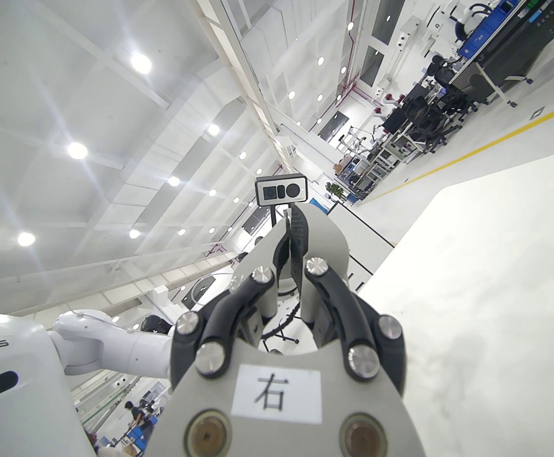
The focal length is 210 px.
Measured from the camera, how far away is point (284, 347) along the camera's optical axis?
2806mm

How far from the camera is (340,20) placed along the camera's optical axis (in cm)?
517.2

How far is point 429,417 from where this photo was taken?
0.203 m

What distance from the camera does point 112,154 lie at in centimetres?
346.9

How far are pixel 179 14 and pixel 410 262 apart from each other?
439.8cm

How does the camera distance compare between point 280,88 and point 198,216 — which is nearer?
point 280,88

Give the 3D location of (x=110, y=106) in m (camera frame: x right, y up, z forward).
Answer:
(-2.743, 1.737, 2.999)

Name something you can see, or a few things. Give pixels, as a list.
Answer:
- thin bright strip (288, 215)

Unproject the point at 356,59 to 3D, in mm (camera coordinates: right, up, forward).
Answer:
(2276, 5025, 6447)

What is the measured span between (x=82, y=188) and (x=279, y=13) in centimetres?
499.0

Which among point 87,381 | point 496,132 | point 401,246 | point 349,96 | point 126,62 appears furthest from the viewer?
point 349,96

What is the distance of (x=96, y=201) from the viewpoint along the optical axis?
3696 mm

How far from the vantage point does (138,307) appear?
5325 mm

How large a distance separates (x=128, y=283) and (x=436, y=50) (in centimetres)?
865.4

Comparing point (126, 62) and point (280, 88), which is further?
point (280, 88)

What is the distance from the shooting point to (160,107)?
3.591 m

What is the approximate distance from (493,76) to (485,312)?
11.449 feet

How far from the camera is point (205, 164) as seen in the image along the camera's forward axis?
5117mm
